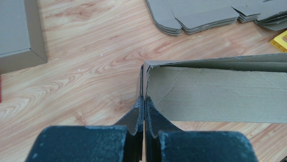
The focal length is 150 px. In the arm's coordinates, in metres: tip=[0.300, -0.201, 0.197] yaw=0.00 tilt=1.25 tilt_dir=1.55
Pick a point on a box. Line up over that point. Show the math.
Box: at (216, 94)
Spot straight below the gripper: (139, 119)
Gap right in the picture ≈ 0.075 m
Gap up in the picture ≈ 0.007 m
Picture right, in the arm's axes = (cos(yaw), sin(yaw)) = (cos(0.00), sin(0.00)) = (1.000, 0.000)
Picture up, in the arm's axes = (-sin(yaw), cos(yaw)) = (0.000, 1.000)
Move = gap right × picture right + gap up × picture up = 0.075 × (1.000, 0.000) + 0.007 × (0.000, 1.000) = (0.075, 0.007) m
Goal = tip + move = (0.300, -0.201) + (0.075, 0.007) = (0.375, -0.194) m
Length of the move = √(0.075² + 0.007²) = 0.075 m
Lined up already (within 0.02 m)? 0.075 ≥ 0.02, so no
